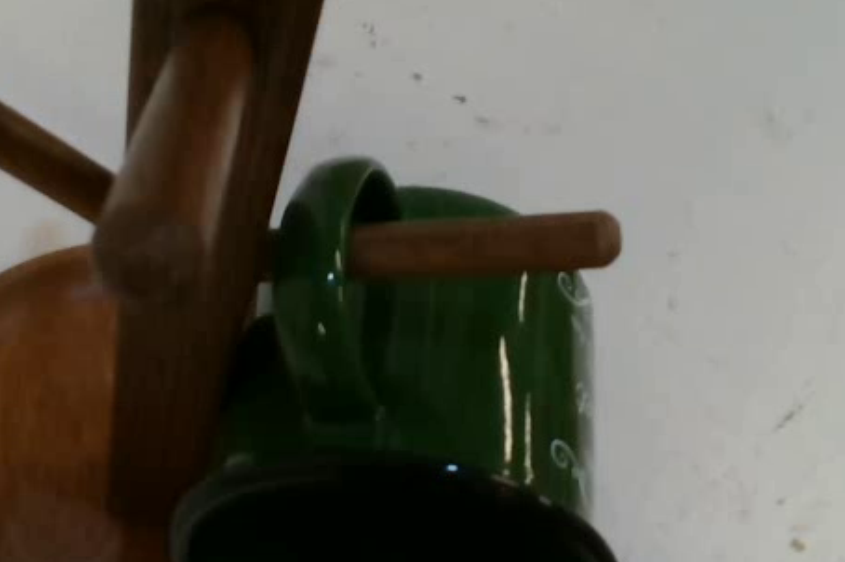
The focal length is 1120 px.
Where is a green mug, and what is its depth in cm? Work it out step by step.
Location: (408, 425)
Opposite edges: (233, 369), (591, 490)
Size in the image = √((591 − 233)² + (490 − 369)²) = 378 px
Physical size ≈ 7.5 cm
Distance = focal length × physical size / size in the image = 1120 × 7.5 / 378 = 22.2 cm
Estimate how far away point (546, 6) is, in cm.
45.8
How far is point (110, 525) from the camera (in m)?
0.32
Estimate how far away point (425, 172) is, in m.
0.41
